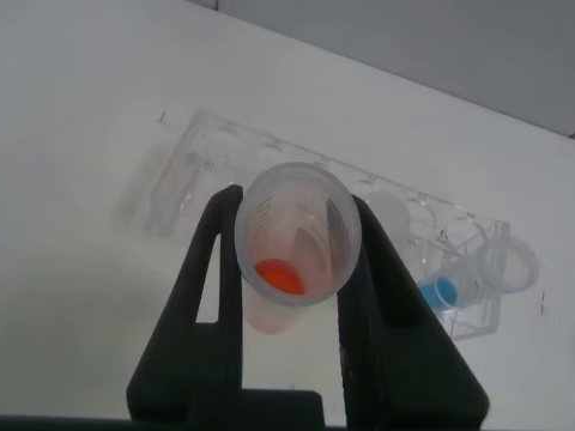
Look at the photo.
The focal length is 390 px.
How far away from the viewer does the point at column 18, row 198 sit?
A. 30.7 centimetres
B. 49.4 centimetres
Answer: A
Tell me how far it is between the point at column 165, row 186 and the point at column 18, row 198.
A. 12.3 centimetres
B. 22.9 centimetres
Answer: A
Give me the range from the camera to the point at column 531, row 40.
A. 127.0 centimetres
B. 54.1 centimetres
C. 35.3 centimetres
D. 82.9 centimetres
Answer: C
How far would I have to move to get from the point at column 572, row 293 to the point at column 527, row 380 in a straight line?
A. 9.1 centimetres
B. 5.3 centimetres
Answer: A
